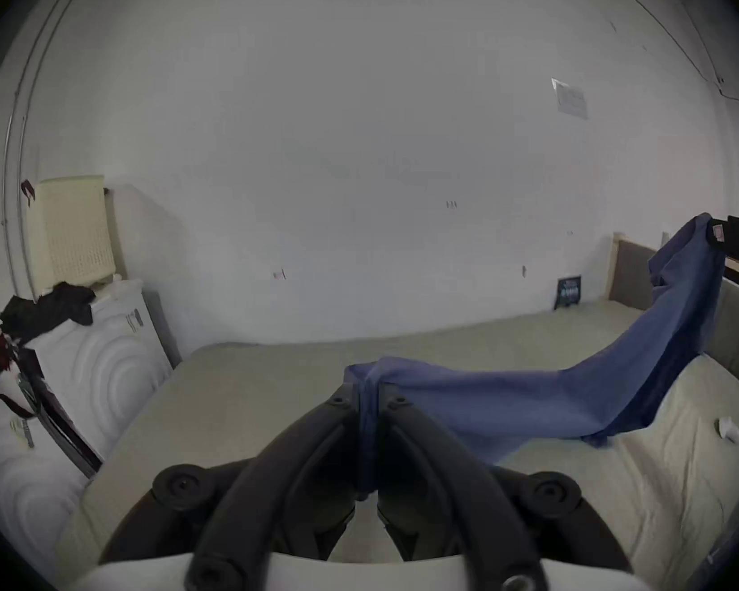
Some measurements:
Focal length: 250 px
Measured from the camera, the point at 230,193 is 0.788 m away.
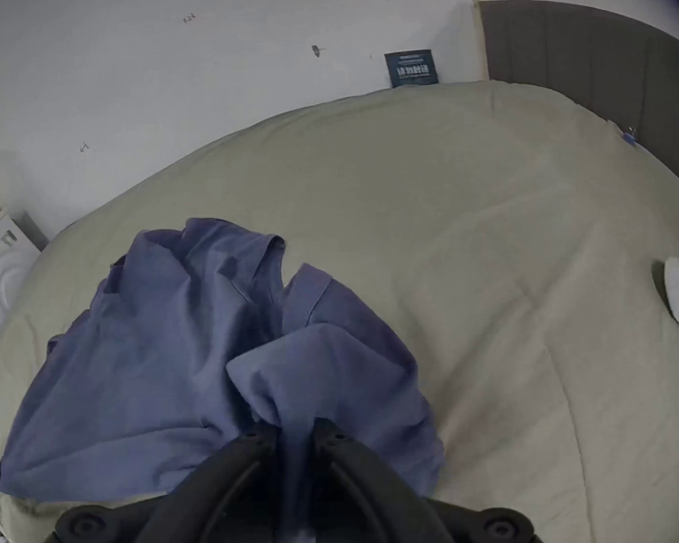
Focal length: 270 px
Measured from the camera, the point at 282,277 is 0.259 m away.
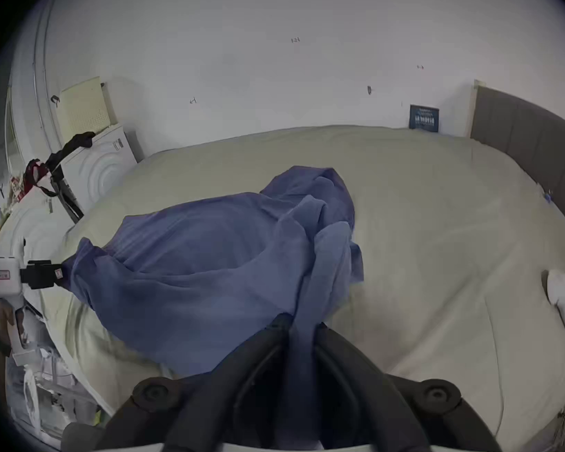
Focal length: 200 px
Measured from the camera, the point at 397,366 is 0.151 m away.
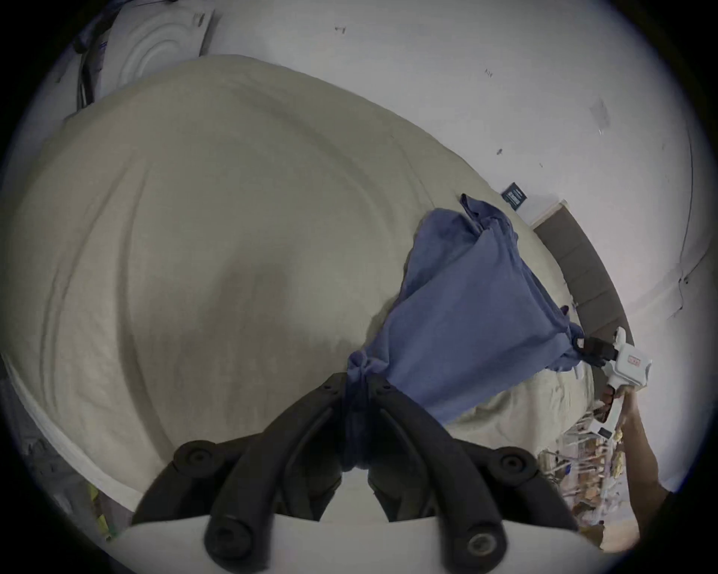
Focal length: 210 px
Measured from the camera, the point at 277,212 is 0.141 m away.
